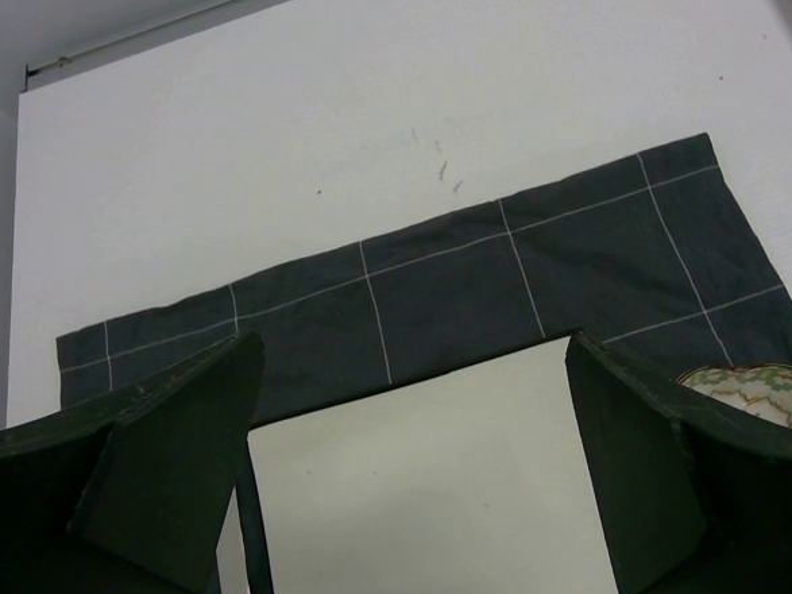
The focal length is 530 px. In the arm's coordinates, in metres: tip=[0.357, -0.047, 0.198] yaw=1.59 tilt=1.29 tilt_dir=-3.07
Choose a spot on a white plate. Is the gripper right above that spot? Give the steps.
White plate: at (432, 496)
Going straight down, the gripper lands at: (477, 431)
Error right in the image: about -0.029 m
Error up in the image: about -0.034 m
Image right, in the arm's axes = (cos(yaw), sin(yaw)) = (cos(1.59), sin(1.59)) = (-0.019, 1.000)
Image up, in the arm's axes = (-sin(yaw), cos(yaw)) = (-1.000, -0.019)
Move = error right * image right + error up * image up = -0.029 * (-0.019, 1.000) + (-0.034) * (-1.000, -0.019) = (0.035, -0.028) m
New position = tip + move = (0.357, -0.047) + (0.035, -0.028) = (0.392, -0.075) m
Distance to move = sqrt(0.035^2 + (-0.028)^2) = 0.045 m
Lined up (within 0.02 m)? 0.045 >= 0.02, so no
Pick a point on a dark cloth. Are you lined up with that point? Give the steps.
Dark cloth: at (447, 294)
Going straight down, the gripper lands at: (477, 431)
Error right in the image: about -0.017 m
Error up in the image: about 0.087 m
Image right, in the arm's axes = (cos(yaw), sin(yaw)) = (cos(1.59), sin(1.59)) = (-0.019, 1.000)
Image up, in the arm's axes = (-sin(yaw), cos(yaw)) = (-1.000, -0.019)
Move = error right * image right + error up * image up = -0.017 * (-0.019, 1.000) + 0.087 * (-1.000, -0.019) = (-0.087, -0.019) m
New position = tip + move = (0.357, -0.047) + (-0.087, -0.019) = (0.270, -0.066) m
Distance to move = sqrt((-0.087)^2 + (-0.019)^2) = 0.089 m
Lined up (within 0.02 m)? 0.089 >= 0.02, so no
